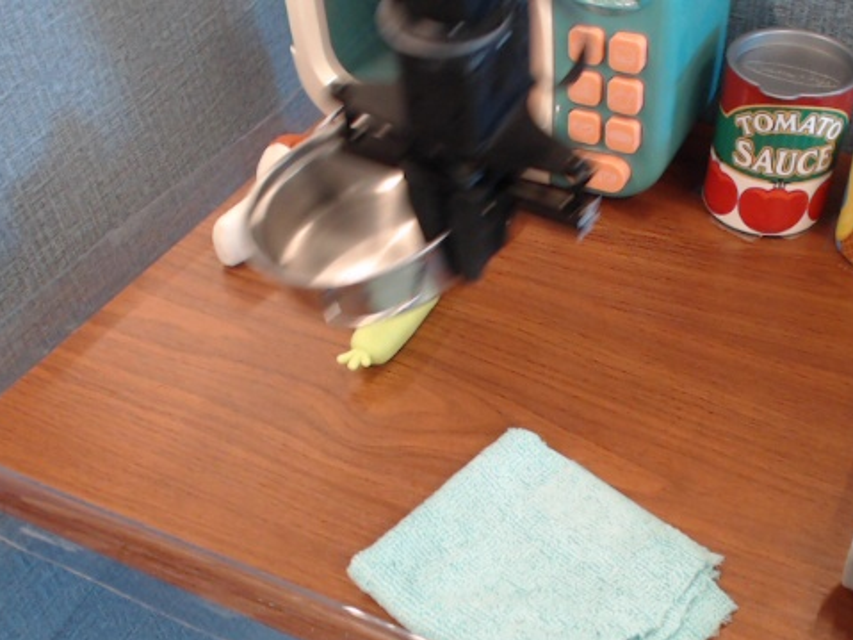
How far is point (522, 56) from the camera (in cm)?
37.6
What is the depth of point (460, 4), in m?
0.32
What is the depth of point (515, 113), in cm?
38.1
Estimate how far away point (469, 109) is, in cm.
35.3
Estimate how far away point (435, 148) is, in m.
0.37
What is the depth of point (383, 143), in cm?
39.9
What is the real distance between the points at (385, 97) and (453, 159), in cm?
3.9
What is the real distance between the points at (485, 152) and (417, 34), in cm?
4.9
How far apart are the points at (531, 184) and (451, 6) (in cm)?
7.7
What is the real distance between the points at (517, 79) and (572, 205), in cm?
4.8
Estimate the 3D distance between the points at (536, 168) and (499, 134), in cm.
2.2
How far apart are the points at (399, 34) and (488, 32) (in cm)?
2.7
